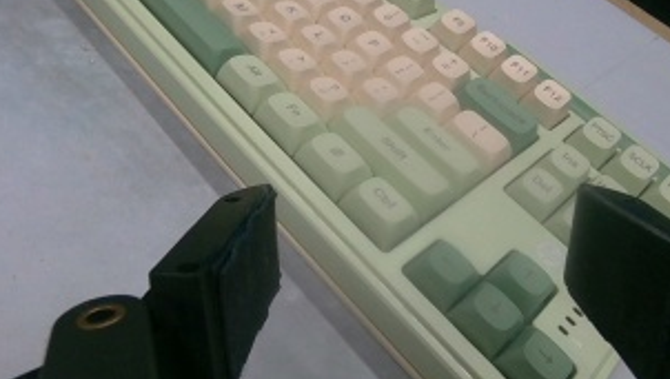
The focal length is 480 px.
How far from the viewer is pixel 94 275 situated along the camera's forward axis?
0.150 m

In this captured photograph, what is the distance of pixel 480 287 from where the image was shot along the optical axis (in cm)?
14.2

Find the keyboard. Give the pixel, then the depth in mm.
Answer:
(360, 80), 195 mm

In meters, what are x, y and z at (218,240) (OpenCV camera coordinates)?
(-0.018, 0.008, 0.078)

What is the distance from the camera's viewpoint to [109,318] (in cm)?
7.2

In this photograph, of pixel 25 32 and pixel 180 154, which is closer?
pixel 180 154

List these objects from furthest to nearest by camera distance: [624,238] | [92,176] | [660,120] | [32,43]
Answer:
[660,120] → [32,43] → [92,176] → [624,238]

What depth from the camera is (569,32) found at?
1.110 ft

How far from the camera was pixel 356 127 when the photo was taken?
0.173 m

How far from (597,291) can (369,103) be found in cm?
12.0

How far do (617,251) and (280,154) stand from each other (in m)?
0.114

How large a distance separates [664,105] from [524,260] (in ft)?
0.767

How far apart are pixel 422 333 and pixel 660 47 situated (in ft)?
1.176

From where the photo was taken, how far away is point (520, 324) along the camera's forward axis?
0.138 metres

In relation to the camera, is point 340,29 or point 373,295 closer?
point 373,295

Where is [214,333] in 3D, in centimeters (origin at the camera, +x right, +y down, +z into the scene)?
(-1.7, 2.1, 7.1)

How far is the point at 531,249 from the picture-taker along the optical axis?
162mm

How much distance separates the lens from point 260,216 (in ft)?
0.297
